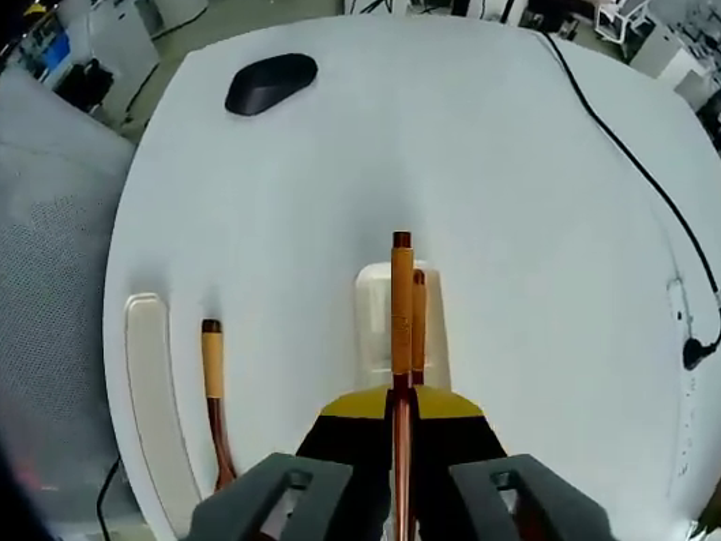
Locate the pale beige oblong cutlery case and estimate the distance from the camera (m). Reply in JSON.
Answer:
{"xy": [374, 315], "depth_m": 0.185}

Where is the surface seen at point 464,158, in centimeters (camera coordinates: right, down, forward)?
(8.6, -9.5, 21.9)

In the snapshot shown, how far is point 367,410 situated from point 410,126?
0.755 ft

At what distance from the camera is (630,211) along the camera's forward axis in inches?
7.81

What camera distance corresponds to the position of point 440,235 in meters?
0.201

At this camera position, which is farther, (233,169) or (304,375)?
(233,169)

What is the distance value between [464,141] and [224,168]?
217 mm

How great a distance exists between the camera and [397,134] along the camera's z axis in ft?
0.751

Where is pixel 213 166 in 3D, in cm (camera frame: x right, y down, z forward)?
(-14.0, -9.4, 23.1)

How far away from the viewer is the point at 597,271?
0.608ft

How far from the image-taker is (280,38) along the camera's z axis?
0.293 metres

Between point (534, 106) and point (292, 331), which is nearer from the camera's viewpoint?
point (292, 331)

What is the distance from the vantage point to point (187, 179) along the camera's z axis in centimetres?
23.0

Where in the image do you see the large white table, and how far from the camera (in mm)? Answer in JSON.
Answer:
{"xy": [517, 173], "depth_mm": 214}

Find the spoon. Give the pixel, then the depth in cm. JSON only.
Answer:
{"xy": [217, 405], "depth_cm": 17.2}

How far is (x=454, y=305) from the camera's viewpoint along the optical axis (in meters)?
0.187

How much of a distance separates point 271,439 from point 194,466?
0.084 metres

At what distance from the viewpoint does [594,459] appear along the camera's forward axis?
141mm

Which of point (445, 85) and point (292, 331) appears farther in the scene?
point (445, 85)

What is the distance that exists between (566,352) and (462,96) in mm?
259
